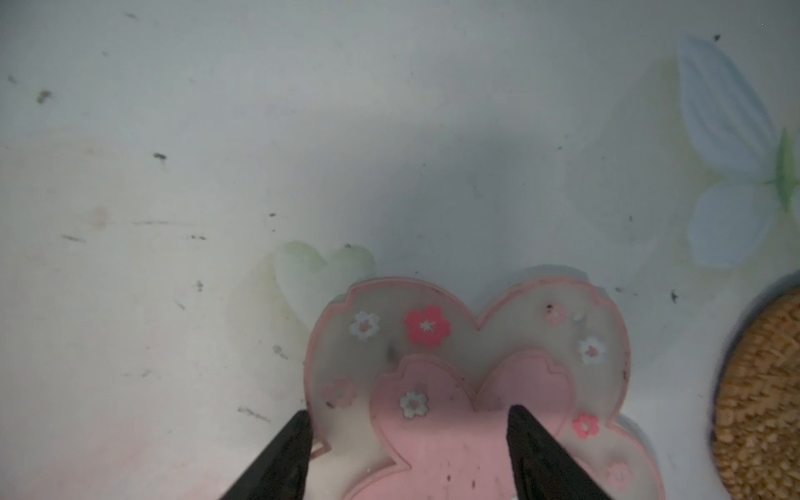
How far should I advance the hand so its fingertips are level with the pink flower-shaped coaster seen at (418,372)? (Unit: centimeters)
1.3 cm
